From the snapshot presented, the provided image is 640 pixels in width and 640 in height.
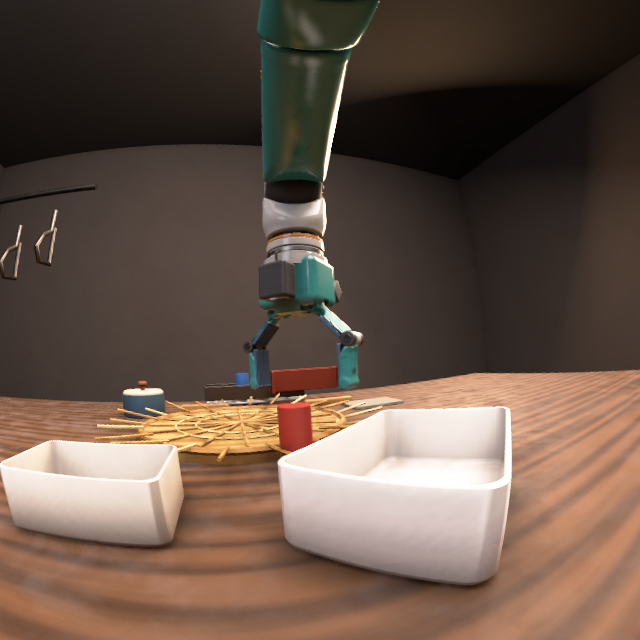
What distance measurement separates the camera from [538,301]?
83.64 inches

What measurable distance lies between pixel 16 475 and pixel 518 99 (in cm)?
286.2

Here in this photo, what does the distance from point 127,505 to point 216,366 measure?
1.996 metres

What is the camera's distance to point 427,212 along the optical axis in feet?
8.971

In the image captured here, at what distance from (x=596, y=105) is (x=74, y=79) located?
3.566m

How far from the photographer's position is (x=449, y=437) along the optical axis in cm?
27.5

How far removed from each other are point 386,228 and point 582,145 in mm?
1814

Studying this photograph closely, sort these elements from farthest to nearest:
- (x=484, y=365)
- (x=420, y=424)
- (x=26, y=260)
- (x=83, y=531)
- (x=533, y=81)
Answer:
(x=484, y=365), (x=26, y=260), (x=533, y=81), (x=420, y=424), (x=83, y=531)

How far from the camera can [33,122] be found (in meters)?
1.310

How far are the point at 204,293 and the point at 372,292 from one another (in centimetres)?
126.7

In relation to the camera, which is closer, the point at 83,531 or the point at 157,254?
the point at 83,531

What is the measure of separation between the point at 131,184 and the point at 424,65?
2.266m

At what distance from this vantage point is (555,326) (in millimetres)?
1965

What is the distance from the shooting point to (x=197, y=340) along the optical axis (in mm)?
2023

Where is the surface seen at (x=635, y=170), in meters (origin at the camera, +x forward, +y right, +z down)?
(1.133, 2.053, -0.973)

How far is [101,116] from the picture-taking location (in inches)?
61.47

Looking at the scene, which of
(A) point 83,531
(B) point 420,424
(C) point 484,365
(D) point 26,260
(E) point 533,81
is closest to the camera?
(A) point 83,531

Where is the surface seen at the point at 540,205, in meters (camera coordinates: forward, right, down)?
(2.002, 1.788, -0.928)

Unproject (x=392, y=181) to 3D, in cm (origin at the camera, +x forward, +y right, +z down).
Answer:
(266.5, 66.9, -127.8)

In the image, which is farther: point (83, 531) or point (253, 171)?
point (253, 171)

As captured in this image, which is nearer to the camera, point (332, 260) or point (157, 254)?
point (157, 254)

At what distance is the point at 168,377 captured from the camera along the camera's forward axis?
6.339 feet

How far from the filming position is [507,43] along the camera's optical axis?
3.750ft
